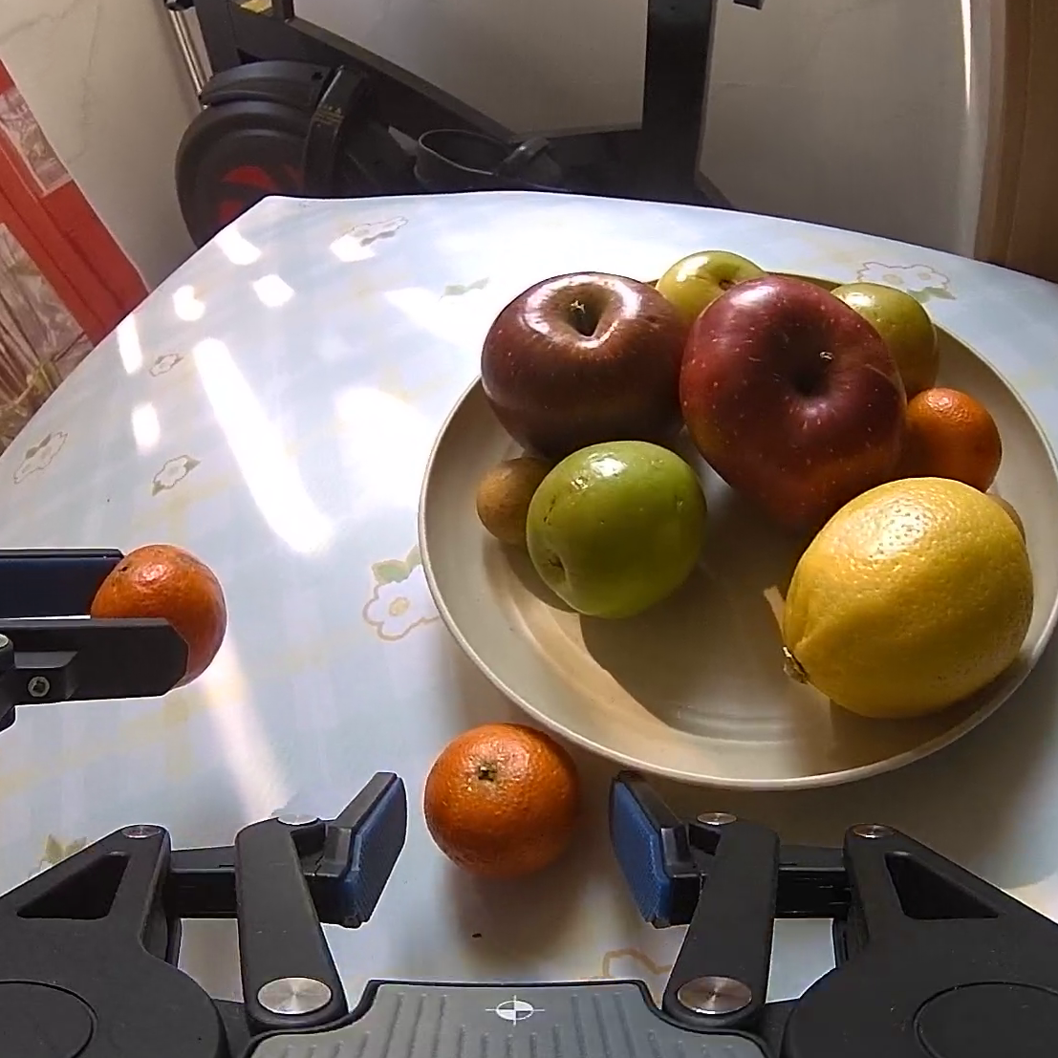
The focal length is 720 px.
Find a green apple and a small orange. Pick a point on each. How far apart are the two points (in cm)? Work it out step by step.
Green apple: at (615, 518), depth ≈ 17.3 cm
Small orange: at (504, 789), depth ≈ 15.9 cm
Difference in the image plane ≈ 6.9 cm
Depth difference = 17.3 − 15.9 = 1.4 cm
Total distance = √(difference in the image plane² + depth difference²) = √(6.9² + 1.4²) = 7.0 cm
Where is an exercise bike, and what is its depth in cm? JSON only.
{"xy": [302, 113], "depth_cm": 70.4}
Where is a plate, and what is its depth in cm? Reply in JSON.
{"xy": [680, 691], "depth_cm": 18.8}
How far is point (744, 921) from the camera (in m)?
0.072
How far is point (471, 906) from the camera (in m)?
0.176
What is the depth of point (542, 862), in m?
0.163
